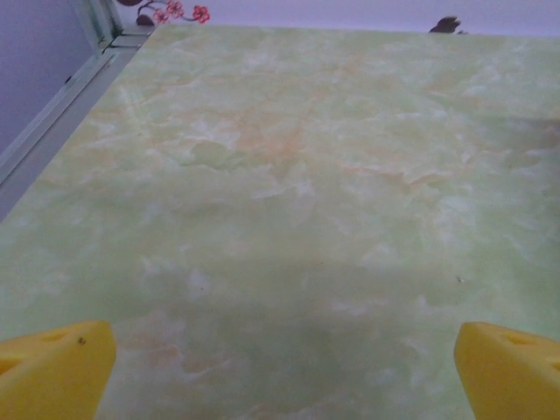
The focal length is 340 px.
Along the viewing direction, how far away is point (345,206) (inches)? 8.4 inches
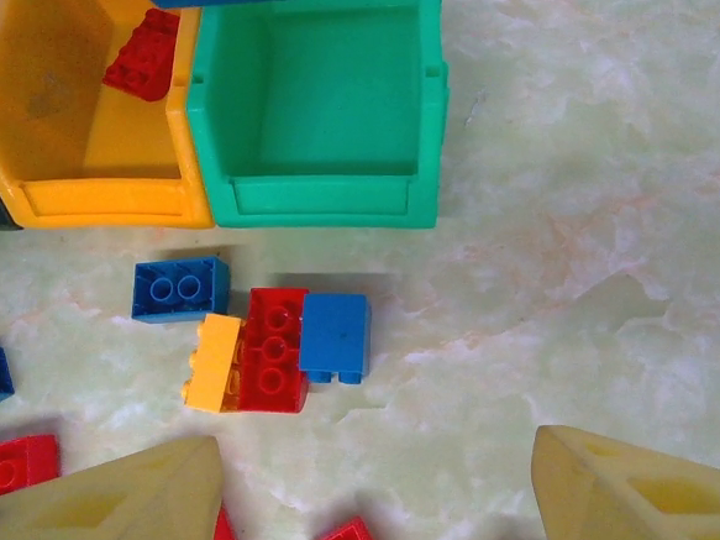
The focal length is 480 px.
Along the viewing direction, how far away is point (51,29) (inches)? 11.4 inches
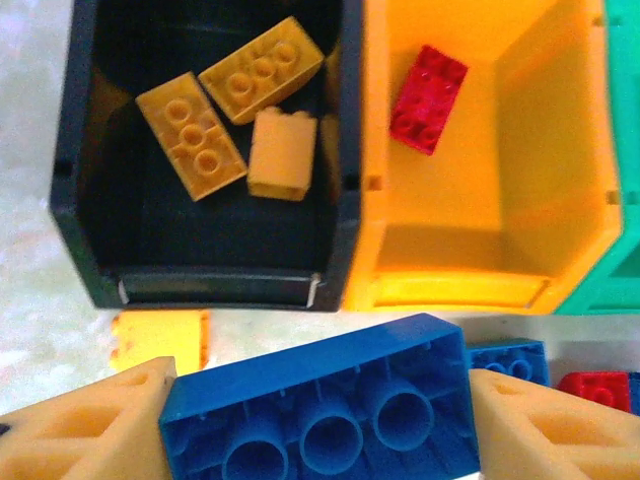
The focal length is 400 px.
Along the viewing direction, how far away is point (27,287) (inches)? 8.5 inches
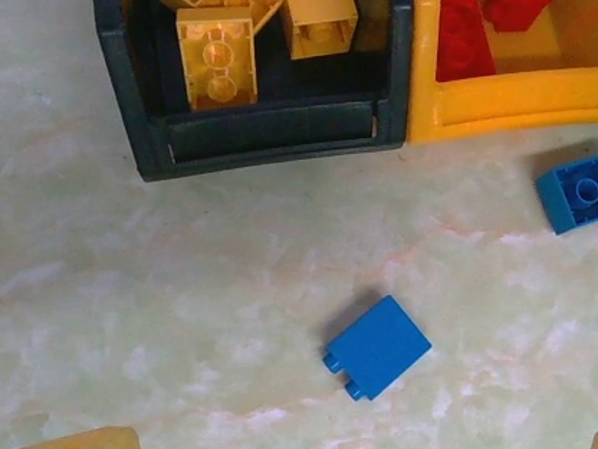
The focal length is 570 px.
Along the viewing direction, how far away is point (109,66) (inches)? 8.7 inches
